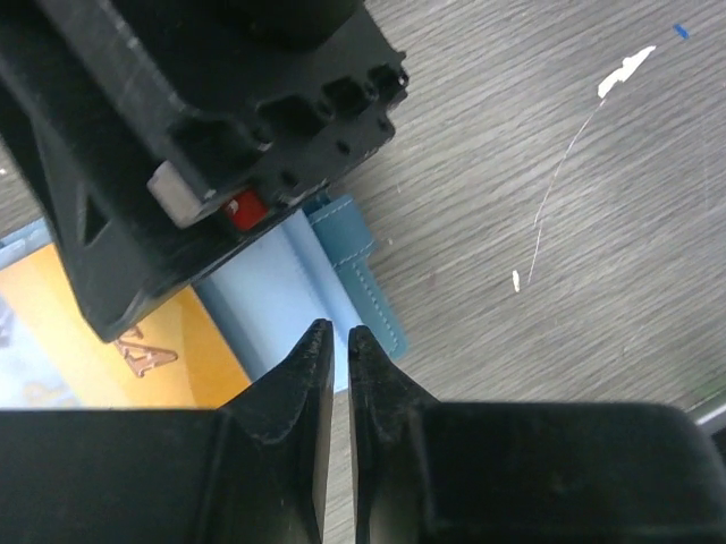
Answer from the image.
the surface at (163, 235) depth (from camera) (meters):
0.081
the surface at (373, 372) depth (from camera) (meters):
0.101
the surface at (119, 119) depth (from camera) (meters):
0.081
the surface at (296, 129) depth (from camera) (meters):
0.087
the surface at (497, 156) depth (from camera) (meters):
0.185
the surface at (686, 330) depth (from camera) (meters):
0.217
